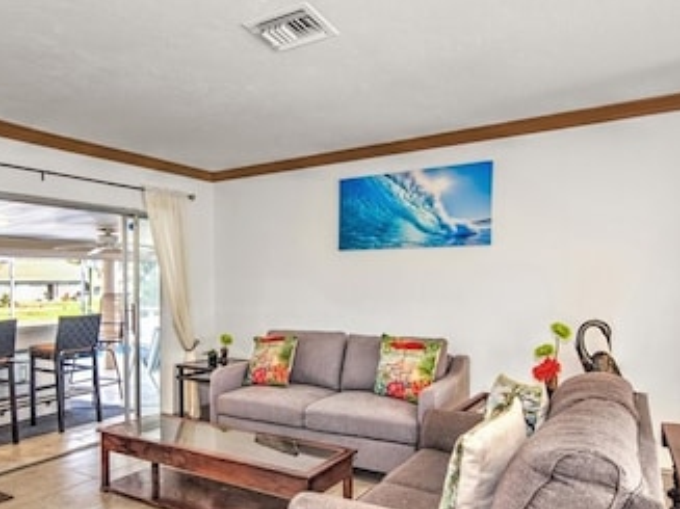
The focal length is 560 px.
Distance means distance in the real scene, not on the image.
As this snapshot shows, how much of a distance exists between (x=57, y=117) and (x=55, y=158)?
1.96 feet

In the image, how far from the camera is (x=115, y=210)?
4.72 m

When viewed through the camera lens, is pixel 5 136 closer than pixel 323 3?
No

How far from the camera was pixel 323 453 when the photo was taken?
3.17 meters

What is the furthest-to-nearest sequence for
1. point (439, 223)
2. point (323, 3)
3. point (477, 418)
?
point (439, 223), point (477, 418), point (323, 3)

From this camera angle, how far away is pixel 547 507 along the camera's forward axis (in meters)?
1.55

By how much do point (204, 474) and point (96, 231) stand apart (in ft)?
16.3

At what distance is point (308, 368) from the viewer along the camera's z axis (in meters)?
4.69

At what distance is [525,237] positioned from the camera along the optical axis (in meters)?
4.46

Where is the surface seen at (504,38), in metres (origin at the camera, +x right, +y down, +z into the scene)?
(0.76, -1.04, 2.98)

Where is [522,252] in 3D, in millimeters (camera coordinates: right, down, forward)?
(1297, 4, 4453)

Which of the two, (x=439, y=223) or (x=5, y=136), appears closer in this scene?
(x=5, y=136)

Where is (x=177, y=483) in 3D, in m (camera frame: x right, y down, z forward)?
(-1.11, 1.56, 3.56)

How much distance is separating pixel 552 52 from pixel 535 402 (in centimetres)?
180

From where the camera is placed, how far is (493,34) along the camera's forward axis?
2921mm

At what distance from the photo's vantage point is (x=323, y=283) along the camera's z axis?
5.22 metres

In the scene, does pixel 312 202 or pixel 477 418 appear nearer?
pixel 477 418

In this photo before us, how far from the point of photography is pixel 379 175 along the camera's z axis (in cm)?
498

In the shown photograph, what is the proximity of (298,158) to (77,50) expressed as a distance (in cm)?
278

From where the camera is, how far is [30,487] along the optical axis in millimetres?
3319

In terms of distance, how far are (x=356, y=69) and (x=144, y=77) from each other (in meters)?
1.19

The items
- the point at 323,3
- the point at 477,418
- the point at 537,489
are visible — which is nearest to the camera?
the point at 537,489

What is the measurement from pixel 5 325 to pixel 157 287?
1.41 m
